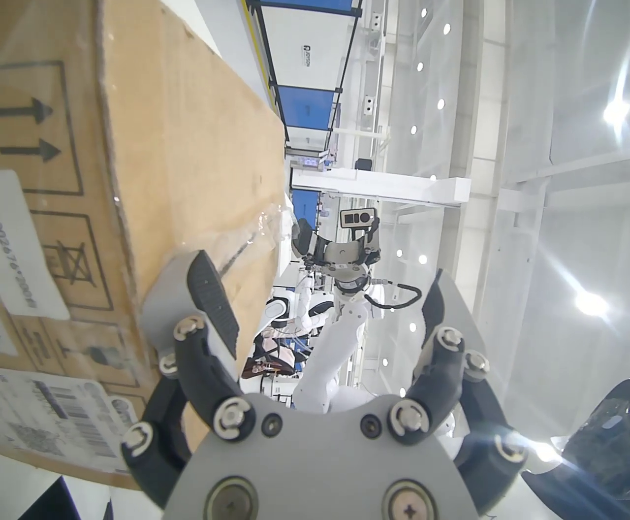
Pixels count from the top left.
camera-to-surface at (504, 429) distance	6 cm.
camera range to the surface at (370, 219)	42 cm.
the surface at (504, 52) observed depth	409 cm.
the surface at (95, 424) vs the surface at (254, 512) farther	The surface at (95, 424).
